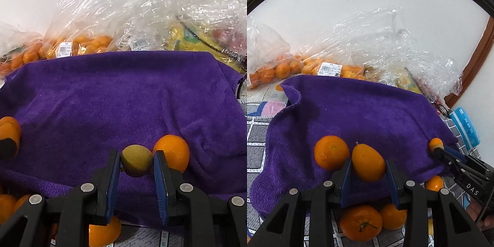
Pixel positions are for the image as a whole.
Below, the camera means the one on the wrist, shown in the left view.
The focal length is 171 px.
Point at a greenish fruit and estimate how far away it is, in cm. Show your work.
Position in the image: (136, 161)
Edge pixels: (136, 144), (136, 177)
Span in pixels = 177 - 144 = 33 px
Real span ~ 2.3 cm
Distance = focal length * real span / span in pixels = 171 * 2.3 / 33 = 11.9 cm
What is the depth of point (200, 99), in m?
0.199
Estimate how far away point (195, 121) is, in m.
0.175
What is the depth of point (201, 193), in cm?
7.2
